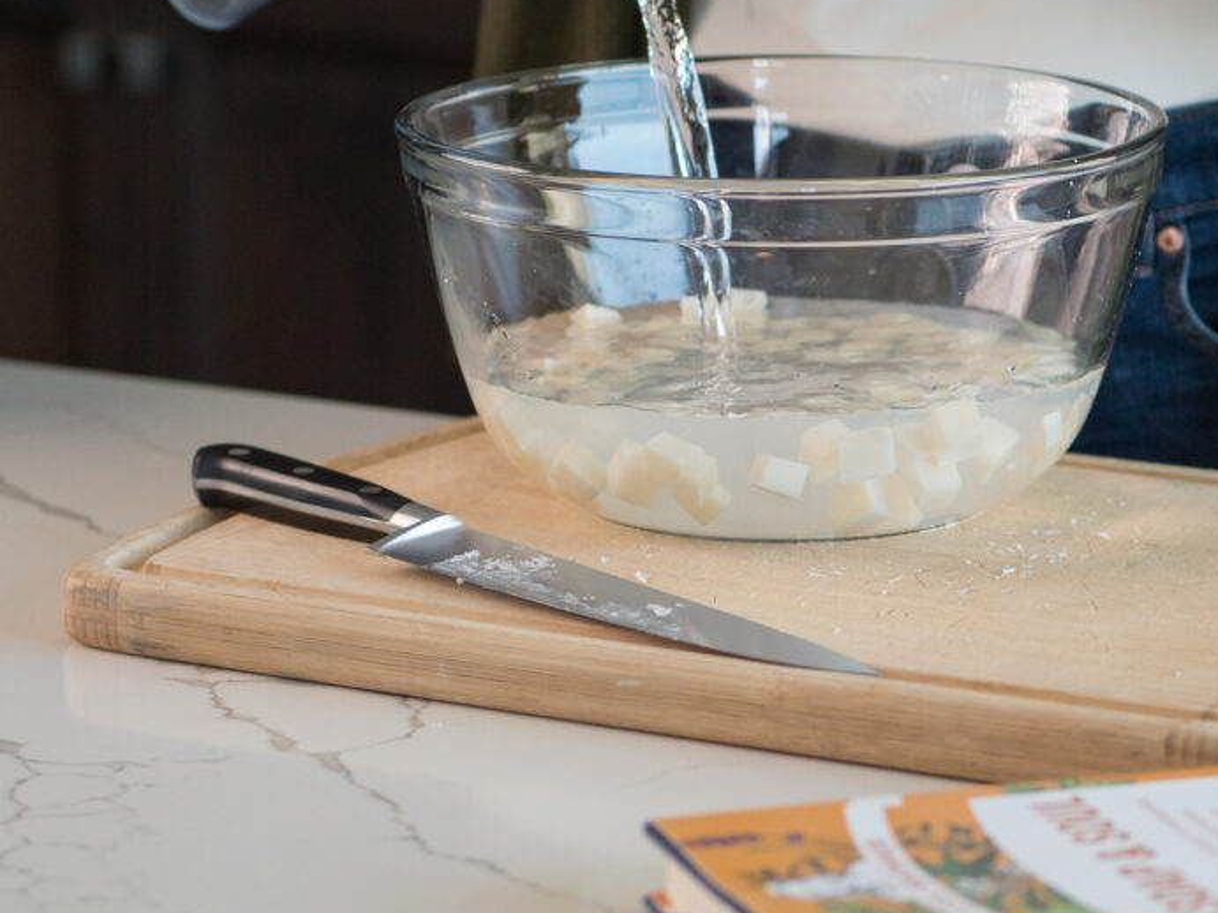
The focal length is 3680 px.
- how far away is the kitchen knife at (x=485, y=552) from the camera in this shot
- About 116.0 cm.
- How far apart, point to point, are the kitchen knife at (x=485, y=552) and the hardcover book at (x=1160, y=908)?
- ~32.7 cm
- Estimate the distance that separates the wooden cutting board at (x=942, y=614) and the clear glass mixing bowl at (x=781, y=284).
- Looks like 13.5 cm.
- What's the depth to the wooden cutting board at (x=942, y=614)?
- Approximately 114.3 cm.
